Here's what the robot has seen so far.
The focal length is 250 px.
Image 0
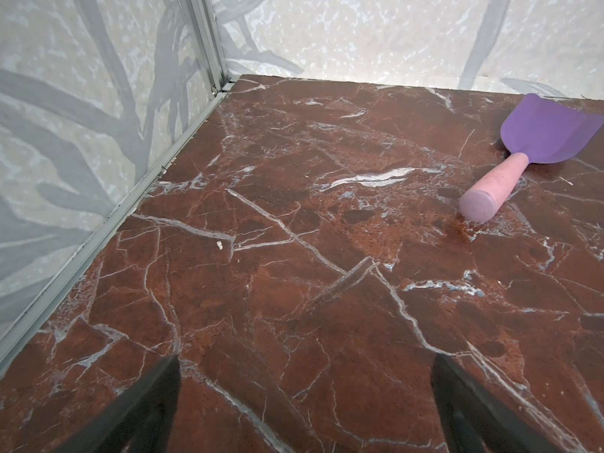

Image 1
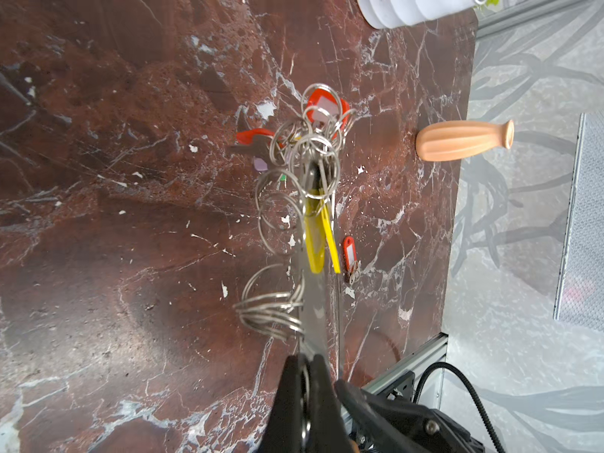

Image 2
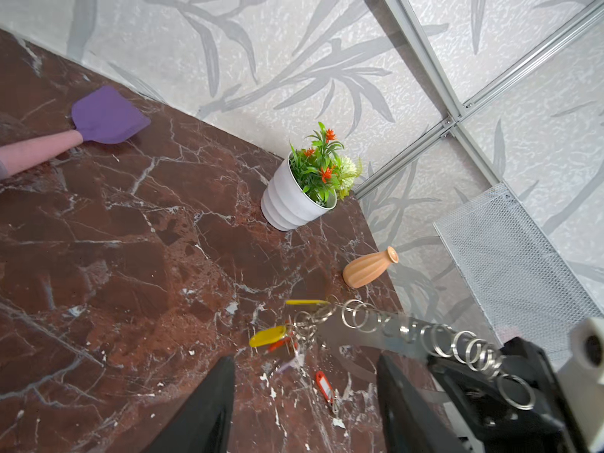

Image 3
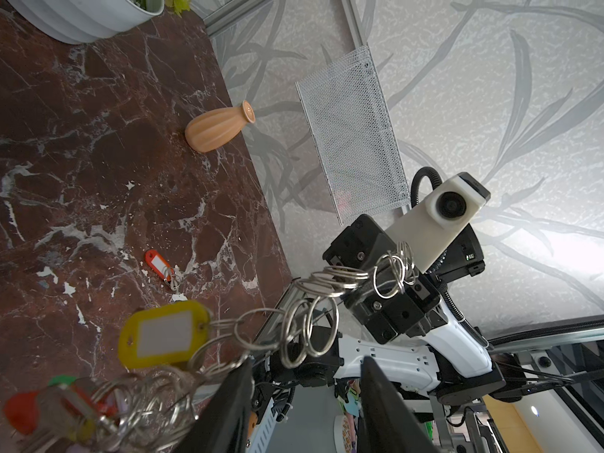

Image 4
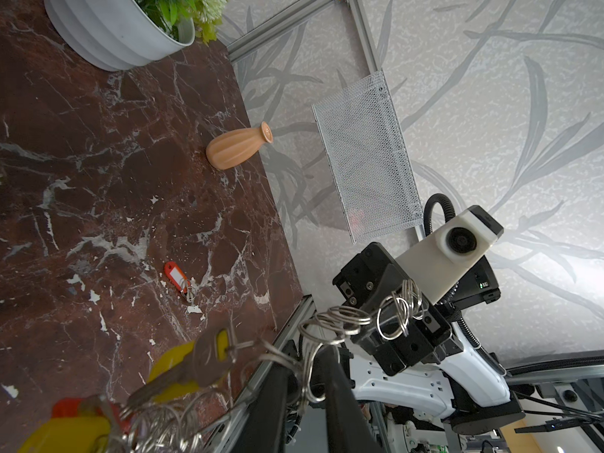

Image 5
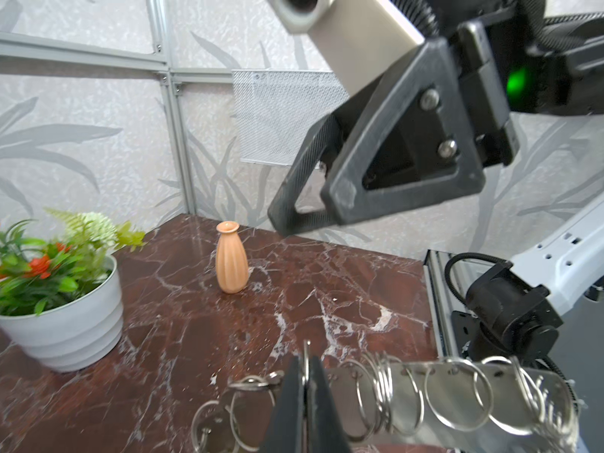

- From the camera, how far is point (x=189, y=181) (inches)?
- 31.5 inches
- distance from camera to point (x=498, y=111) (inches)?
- 4.5 inches
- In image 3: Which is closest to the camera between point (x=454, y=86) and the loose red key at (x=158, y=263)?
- the loose red key at (x=158, y=263)
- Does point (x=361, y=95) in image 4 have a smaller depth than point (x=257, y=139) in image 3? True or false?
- true
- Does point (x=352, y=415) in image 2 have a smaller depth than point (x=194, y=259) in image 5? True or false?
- true
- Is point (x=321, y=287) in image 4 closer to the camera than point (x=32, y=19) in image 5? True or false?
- false
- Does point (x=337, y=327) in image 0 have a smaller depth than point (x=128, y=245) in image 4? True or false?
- true
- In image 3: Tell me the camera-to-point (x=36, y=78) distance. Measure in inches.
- 10.8 inches
